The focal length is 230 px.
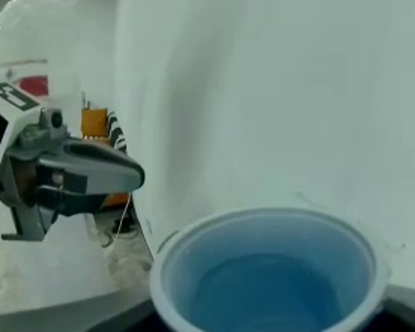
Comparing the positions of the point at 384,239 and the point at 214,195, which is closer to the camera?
the point at 384,239

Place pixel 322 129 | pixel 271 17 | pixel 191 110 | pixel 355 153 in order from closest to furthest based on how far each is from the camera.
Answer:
pixel 355 153, pixel 322 129, pixel 271 17, pixel 191 110

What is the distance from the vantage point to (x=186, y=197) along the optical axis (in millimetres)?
539

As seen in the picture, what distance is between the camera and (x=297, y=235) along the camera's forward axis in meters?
0.088

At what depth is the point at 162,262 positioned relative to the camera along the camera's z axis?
75 mm

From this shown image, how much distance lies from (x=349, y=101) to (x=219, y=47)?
0.775ft

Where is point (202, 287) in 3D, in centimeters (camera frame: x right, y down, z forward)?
(-0.4, 5.2, 9.3)

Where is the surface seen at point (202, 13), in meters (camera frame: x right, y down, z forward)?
(-0.021, -0.270, 0.363)

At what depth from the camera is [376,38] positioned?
11.6cm

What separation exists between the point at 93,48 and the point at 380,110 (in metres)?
3.210

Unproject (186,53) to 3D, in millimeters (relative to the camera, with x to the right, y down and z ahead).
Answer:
(-51, -229, 444)

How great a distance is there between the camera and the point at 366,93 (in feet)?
0.433

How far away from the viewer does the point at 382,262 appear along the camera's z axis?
0.052m

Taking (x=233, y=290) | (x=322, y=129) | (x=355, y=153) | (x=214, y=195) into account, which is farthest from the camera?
(x=214, y=195)

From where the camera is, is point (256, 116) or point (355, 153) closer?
point (355, 153)

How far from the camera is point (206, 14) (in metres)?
0.347

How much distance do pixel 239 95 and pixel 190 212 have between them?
0.326 metres

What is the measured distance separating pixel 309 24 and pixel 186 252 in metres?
0.206

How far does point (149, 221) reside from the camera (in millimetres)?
1165

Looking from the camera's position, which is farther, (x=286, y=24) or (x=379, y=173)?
(x=286, y=24)

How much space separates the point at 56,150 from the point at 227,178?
0.729ft

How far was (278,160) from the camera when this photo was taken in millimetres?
230

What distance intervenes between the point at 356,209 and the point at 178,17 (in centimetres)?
53.6
